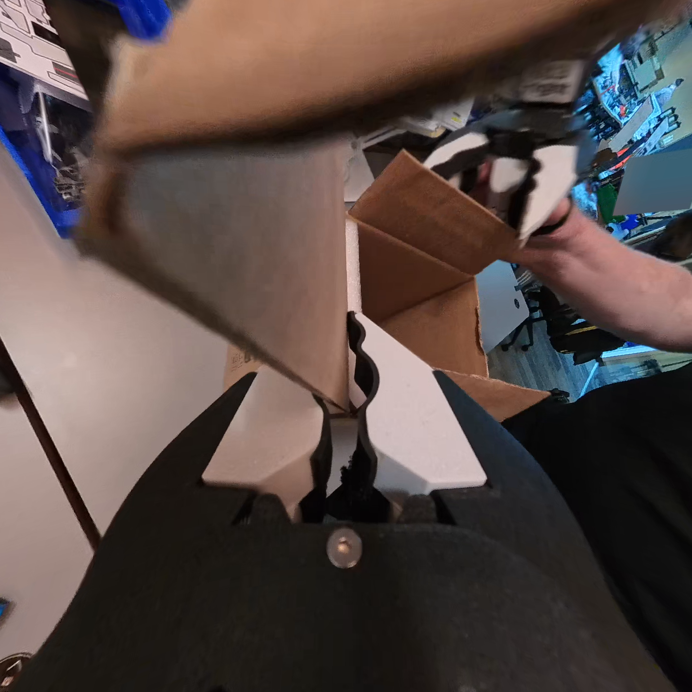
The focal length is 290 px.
What is the distance between the camera and the spot at pixel x=416, y=77?

about 3.1 cm

camera to the spot at pixel x=571, y=93 distance pls

about 23.0 cm

What distance is the spot at pixel x=250, y=421 from the camera at?

about 7.8 cm

Is it the case that the spot at pixel x=381, y=186 lies farther from the camera than the spot at pixel x=650, y=371?

no

